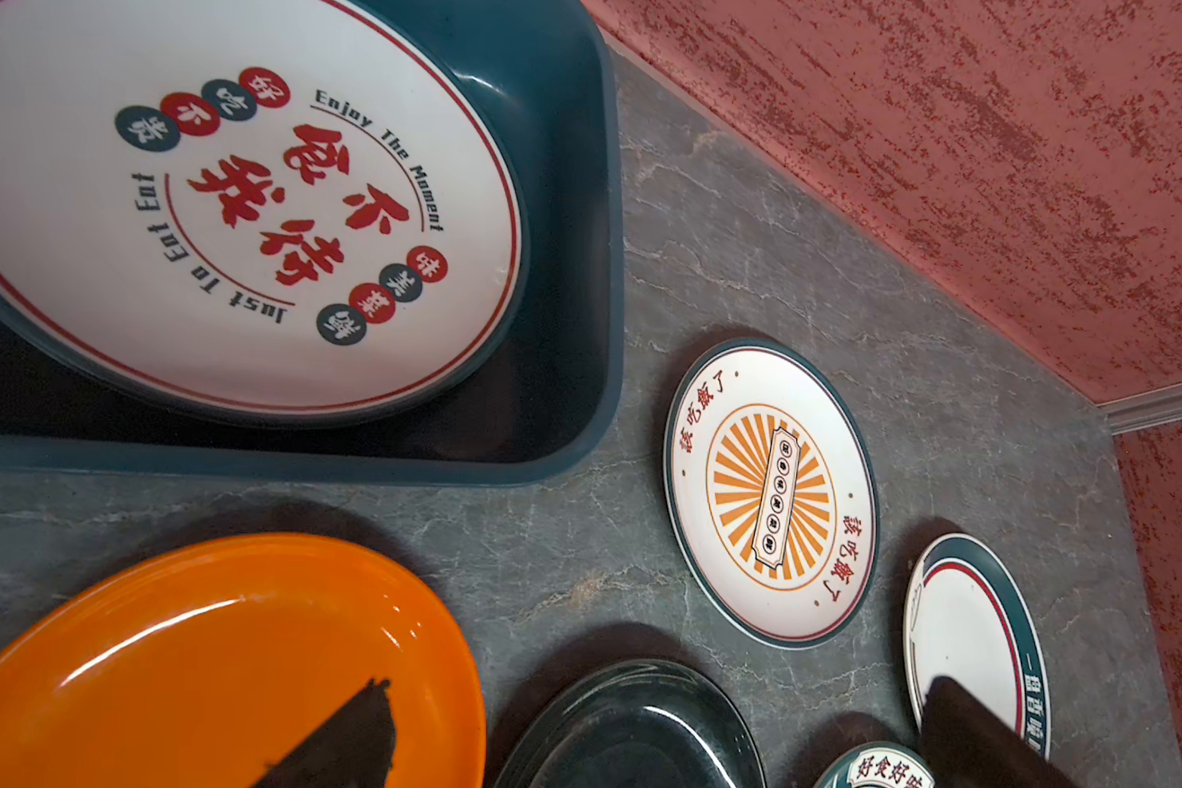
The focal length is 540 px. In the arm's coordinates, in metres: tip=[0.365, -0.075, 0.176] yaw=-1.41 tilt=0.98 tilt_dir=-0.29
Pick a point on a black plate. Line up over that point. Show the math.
Black plate: pixel (625, 784)
Where the gripper would land: (445, 672)
Gap right in the picture ≈ 0.088 m
Gap up in the picture ≈ -0.048 m
Picture right, in the arm's axes = (cos(yaw), sin(yaw)) = (cos(-1.41), sin(-1.41)) = (0.160, -0.987)
Picture up, in the arm's axes = (-sin(yaw), cos(yaw)) = (0.987, 0.160)
Move = gap right * picture right + gap up * picture up = 0.088 * (0.160, -0.987) + (-0.048) * (0.987, 0.160) = (-0.033, -0.095) m
Target = tip + move = (0.365, -0.075) + (-0.033, -0.095) = (0.332, -0.170) m
Length of the move = sqrt((-0.033)^2 + (-0.095)^2) = 0.101 m
Already lined up (within 0.02 m)? 0.101 >= 0.02, so no
